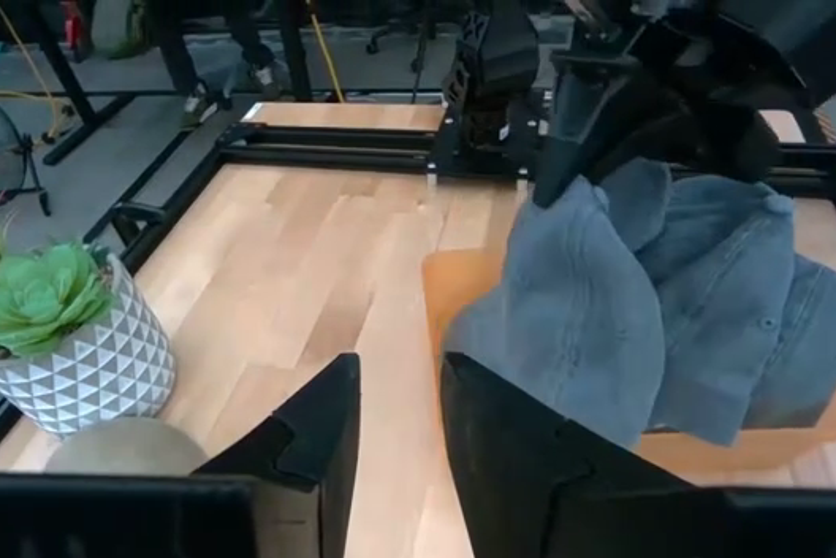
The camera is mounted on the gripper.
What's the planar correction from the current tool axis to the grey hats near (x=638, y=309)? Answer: The sideways and vertical offset from the gripper's axis to the grey hats near (x=638, y=309) is 146mm to the right and 46mm down.
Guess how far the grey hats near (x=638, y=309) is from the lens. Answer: The image puts the grey hats near (x=638, y=309) at a depth of 270mm.
